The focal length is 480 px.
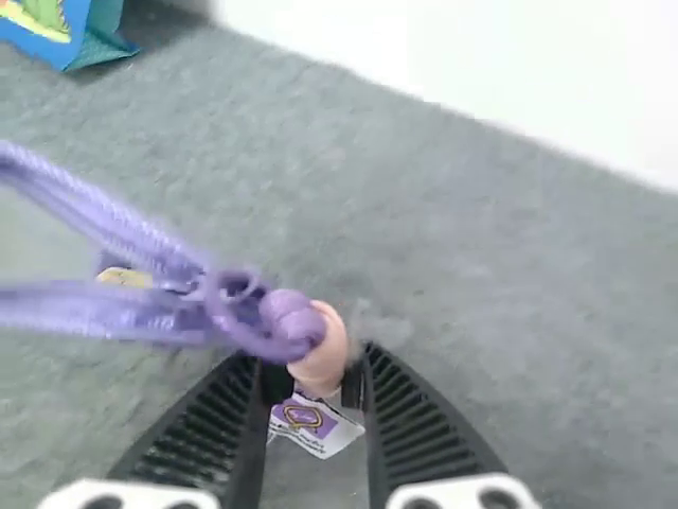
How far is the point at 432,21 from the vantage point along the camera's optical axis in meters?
0.405

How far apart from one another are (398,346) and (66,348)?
20.4cm

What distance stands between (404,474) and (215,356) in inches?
8.99

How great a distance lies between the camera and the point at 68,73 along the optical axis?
0.470 metres

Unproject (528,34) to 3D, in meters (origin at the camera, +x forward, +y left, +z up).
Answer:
(0.371, -0.139, 0.171)

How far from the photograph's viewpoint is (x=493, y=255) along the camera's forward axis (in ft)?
1.128

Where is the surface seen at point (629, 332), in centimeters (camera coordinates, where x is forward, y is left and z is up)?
(30.9, -18.1, -4.9)

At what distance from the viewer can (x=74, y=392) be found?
10.87 inches

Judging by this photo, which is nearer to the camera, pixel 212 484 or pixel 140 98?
pixel 212 484

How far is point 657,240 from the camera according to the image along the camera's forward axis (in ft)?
1.169

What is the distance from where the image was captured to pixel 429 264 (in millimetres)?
337

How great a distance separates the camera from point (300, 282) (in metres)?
0.326

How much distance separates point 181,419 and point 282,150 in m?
0.339

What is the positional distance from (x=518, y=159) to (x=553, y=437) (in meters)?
0.231

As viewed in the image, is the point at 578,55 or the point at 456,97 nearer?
the point at 578,55

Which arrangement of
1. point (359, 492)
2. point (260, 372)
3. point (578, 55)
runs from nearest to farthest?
1. point (260, 372)
2. point (359, 492)
3. point (578, 55)

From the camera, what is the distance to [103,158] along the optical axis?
396 millimetres
